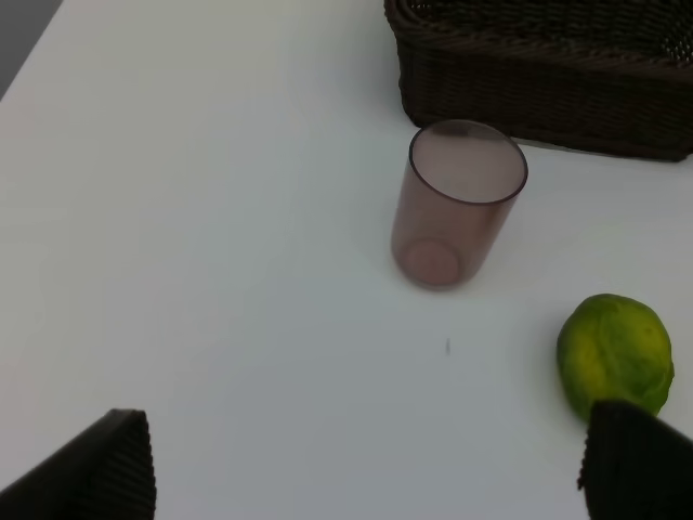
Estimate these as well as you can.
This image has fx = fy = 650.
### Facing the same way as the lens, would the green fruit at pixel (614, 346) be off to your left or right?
right

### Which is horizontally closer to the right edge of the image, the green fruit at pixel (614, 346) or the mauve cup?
the green fruit

